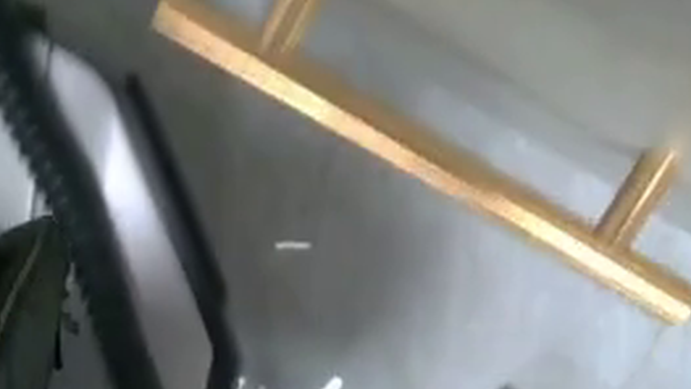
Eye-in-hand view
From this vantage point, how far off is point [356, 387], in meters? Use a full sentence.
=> Measured from the camera, point [356, 387] is 0.731 meters away.
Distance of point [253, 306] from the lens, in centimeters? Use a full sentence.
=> Point [253, 306] lies at roughly 72.2 centimeters from the camera.
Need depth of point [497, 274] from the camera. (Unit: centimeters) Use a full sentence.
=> Point [497, 274] has a depth from the camera of 70.3 centimeters.
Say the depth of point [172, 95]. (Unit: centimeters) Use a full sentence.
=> The distance from the camera to point [172, 95] is 69.3 centimeters.
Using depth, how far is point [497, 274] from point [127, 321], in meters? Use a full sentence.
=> Taking depth into account, point [497, 274] and point [127, 321] are 0.364 meters apart.
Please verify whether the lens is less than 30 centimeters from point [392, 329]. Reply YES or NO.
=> NO
